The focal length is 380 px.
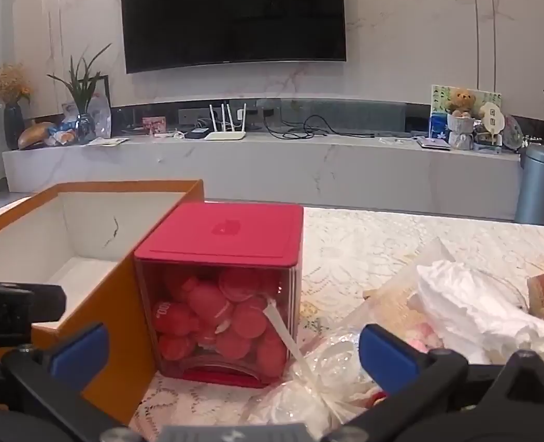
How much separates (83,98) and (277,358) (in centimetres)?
221.4

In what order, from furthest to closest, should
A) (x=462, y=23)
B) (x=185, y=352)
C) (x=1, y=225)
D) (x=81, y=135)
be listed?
(x=81, y=135) → (x=462, y=23) → (x=1, y=225) → (x=185, y=352)

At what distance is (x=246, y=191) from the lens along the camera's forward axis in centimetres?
189.3

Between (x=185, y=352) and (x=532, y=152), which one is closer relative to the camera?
(x=185, y=352)

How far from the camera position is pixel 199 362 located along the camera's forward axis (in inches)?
11.36

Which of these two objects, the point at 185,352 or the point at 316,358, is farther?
the point at 185,352

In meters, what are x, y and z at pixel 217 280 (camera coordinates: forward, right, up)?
(0.270, -0.038, -0.042)

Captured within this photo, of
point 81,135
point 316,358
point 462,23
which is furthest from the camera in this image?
point 81,135

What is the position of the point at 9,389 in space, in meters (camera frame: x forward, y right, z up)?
(0.074, -0.065, -0.042)

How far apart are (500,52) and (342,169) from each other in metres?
1.063

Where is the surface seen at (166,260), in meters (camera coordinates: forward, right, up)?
(0.253, -0.070, -0.026)

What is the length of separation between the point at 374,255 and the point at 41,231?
428 millimetres

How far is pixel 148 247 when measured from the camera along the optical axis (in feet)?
0.869

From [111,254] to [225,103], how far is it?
5.410 ft

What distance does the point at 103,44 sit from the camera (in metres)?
1.982

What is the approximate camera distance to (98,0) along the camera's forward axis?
73.73 inches

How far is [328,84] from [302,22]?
13.63 inches

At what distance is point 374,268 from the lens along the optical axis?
1.505 feet

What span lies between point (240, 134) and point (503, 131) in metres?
1.336

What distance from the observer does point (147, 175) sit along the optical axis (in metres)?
1.980

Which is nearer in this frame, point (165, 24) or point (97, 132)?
point (165, 24)

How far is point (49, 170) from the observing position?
211.1 centimetres

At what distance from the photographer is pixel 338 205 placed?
1.821 metres
